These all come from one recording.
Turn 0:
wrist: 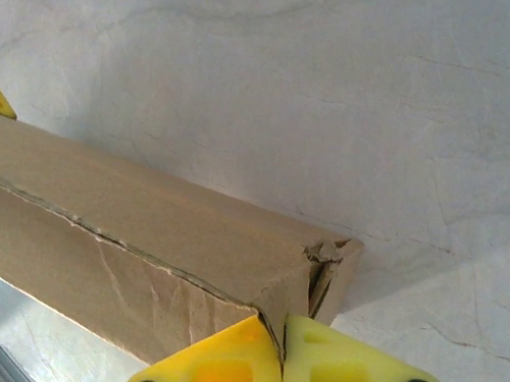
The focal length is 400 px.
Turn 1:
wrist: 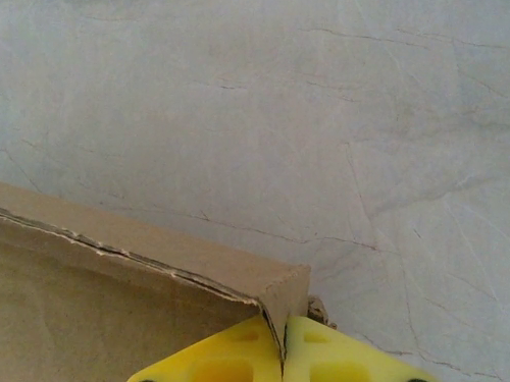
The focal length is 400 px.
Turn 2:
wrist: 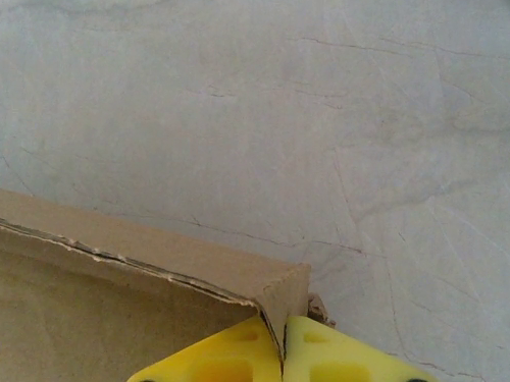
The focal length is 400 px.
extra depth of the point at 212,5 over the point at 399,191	1.9 in.
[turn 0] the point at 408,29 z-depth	10.2 in.
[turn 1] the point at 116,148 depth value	10.4 in.
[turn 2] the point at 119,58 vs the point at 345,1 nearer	The point at 345,1.
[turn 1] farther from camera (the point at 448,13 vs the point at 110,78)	The point at 110,78.
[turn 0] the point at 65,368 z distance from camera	13.9 in.
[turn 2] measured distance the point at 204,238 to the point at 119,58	5.4 in.
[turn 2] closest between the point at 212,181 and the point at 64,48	The point at 212,181.
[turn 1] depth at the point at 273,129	9.1 in.
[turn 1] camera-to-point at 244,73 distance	9.4 in.
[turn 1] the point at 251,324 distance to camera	3.4 in.
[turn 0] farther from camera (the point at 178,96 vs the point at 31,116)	The point at 31,116.
